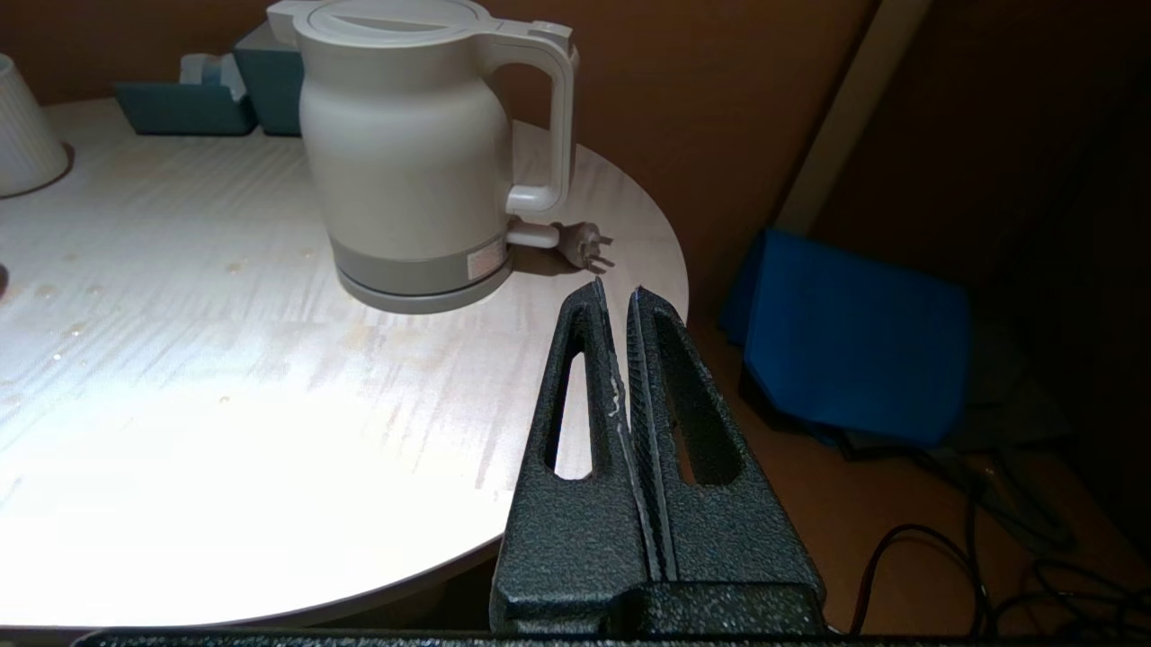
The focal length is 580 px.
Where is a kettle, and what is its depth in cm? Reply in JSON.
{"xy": [405, 128], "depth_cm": 33.4}
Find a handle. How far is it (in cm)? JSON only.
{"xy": [533, 43], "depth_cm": 33.4}
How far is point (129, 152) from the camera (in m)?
0.59
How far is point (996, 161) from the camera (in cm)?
69.9
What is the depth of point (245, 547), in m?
0.30
